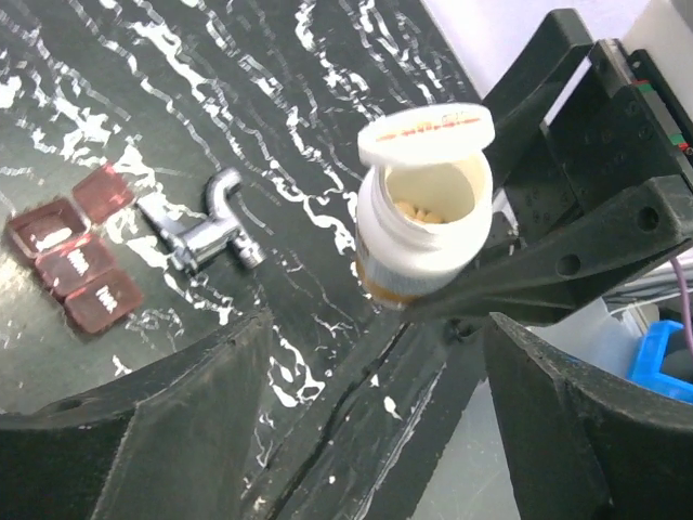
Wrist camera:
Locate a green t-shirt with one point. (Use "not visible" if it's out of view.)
not visible
Which way should the end effector shift to line up with the containers at (73, 255), left or right? (Use "not visible" if it's out of view.)
Left
